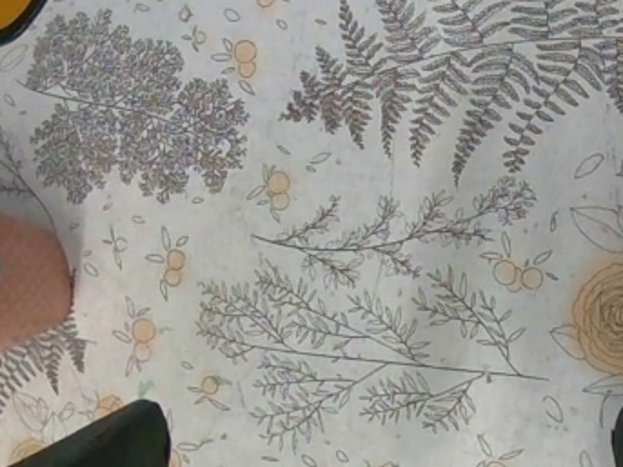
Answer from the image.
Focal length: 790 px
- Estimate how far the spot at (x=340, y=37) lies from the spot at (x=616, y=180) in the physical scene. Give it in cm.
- ~12.8 cm
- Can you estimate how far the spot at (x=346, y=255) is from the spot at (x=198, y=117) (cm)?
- ~9.5 cm
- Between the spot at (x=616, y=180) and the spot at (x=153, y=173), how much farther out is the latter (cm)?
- ~9.3 cm
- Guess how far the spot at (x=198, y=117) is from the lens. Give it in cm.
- ~36.3 cm
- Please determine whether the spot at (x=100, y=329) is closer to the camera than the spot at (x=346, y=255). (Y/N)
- N
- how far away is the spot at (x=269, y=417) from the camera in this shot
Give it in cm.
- ~33.6 cm
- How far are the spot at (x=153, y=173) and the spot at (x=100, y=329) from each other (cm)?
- ~7.8 cm
